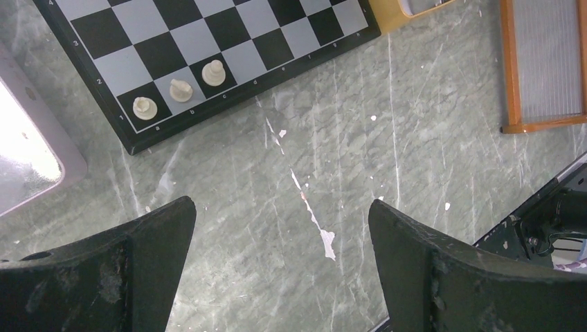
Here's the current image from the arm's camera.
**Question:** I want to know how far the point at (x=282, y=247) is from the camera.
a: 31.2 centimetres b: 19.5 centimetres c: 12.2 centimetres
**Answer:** a

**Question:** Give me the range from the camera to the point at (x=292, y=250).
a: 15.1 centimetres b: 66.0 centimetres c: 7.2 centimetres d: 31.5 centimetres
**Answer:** d

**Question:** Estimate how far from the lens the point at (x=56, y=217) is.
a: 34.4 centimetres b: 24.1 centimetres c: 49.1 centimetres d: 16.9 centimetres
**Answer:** b

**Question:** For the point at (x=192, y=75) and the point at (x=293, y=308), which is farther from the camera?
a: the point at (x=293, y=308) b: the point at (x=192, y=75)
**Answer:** a

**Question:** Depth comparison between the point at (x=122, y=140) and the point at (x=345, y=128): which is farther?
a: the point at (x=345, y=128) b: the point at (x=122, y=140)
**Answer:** a

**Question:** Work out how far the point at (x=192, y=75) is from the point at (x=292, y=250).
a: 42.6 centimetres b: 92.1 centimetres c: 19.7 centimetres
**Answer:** c

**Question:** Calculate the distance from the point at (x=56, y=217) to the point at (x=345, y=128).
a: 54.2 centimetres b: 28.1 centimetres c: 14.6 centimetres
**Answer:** b

